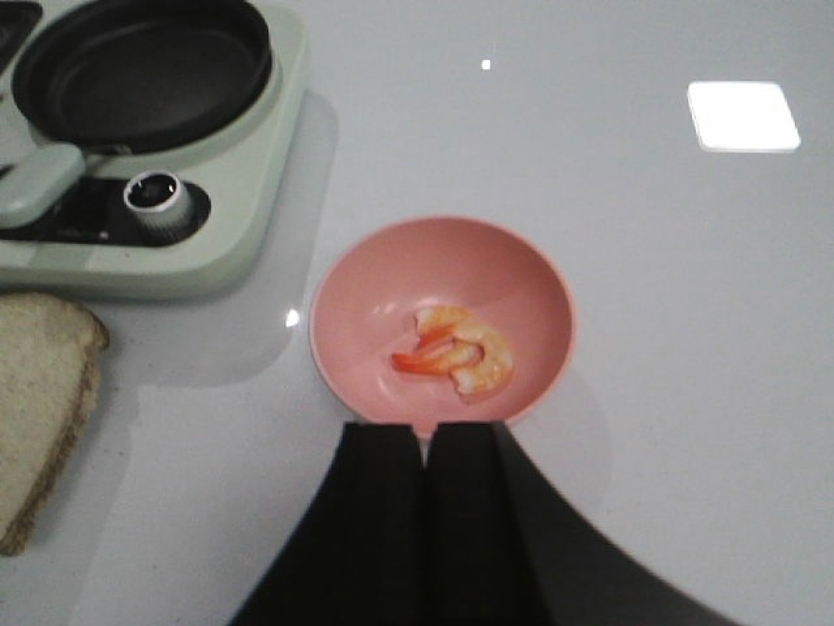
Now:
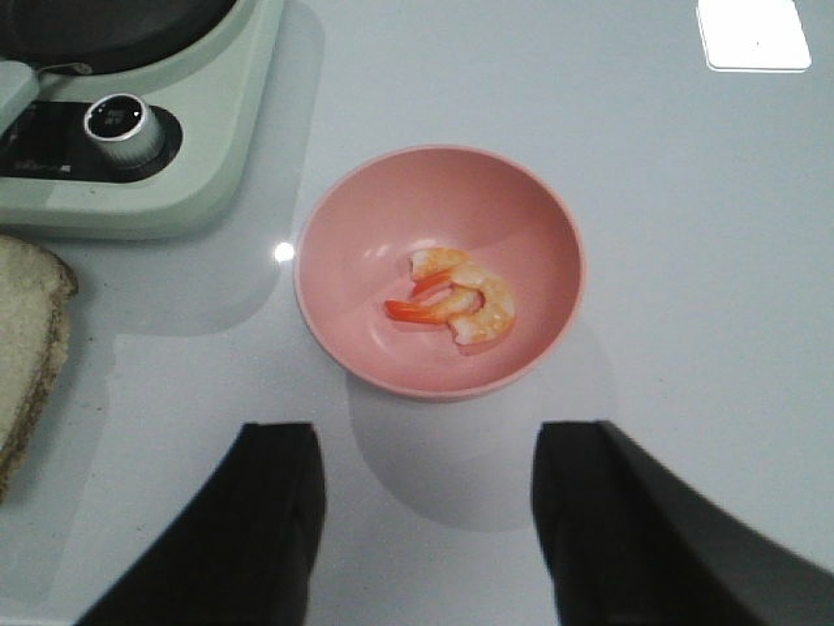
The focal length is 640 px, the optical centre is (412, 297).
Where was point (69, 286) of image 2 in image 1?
[102, 340]
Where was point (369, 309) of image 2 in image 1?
[377, 361]
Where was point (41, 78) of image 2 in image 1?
[86, 158]
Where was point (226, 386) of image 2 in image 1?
[241, 435]
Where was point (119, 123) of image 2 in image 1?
[155, 196]
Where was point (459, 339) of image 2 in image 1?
[460, 389]
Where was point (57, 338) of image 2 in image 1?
[89, 387]
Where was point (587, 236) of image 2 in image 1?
[577, 297]
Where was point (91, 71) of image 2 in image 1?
[131, 151]
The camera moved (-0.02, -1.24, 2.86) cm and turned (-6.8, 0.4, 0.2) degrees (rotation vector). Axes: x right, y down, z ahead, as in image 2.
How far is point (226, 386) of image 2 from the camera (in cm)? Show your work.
Same point in image 1: (241, 435)
Lens distortion: small
Without the rotation = (241, 435) rotated by (6.8, -0.4, -0.2) degrees = (240, 358)
Shift in y = 358 - 386 = -28 px
Pixels from centre = 358 - 297 = 61 px
Depth = (focal length * move down - pixels from centre * move ahead) / shift = (640 * (-1.24) - 61 * 2.86) / (-28) = (-793.6 - 174.46) / (-28) = -968.06 / (-28) = 34.6 cm
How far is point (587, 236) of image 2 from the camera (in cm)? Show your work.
Same point in image 1: (577, 297)
Lens distortion: small
Without the rotation = (577, 297) rotated by (6.8, -0.4, -0.2) degrees = (573, 220)
Shift in y = 220 - 236 = -16 px
Pixels from centre = 220 - 297 = -77 px
Depth = (focal length * move down - pixels from centre * move ahead) / shift = (640 * (-1.24) - (-77) * 2.86) / (-16) = (-793.6 - (-220.22)) / (-16) = -573.38 / (-16) = 35.8 cm
